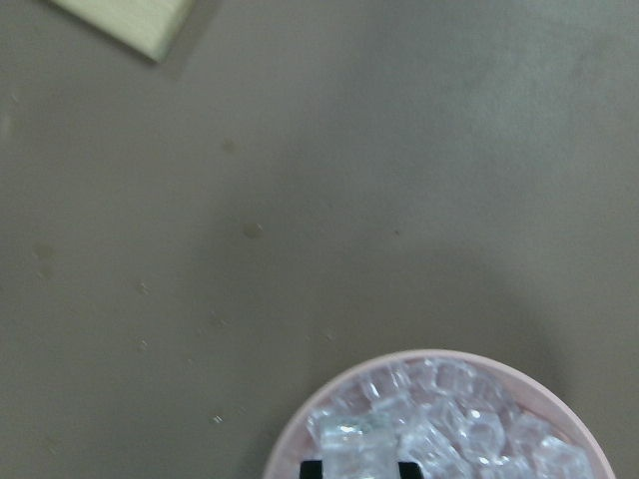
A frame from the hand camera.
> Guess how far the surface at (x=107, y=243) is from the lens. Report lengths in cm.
36.8
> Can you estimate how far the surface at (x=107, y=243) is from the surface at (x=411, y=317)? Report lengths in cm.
24.6
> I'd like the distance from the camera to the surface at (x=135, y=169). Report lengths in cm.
36.9
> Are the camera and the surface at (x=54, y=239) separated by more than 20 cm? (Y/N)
Y.
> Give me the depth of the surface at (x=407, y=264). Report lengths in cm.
35.2
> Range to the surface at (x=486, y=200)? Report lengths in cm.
34.9
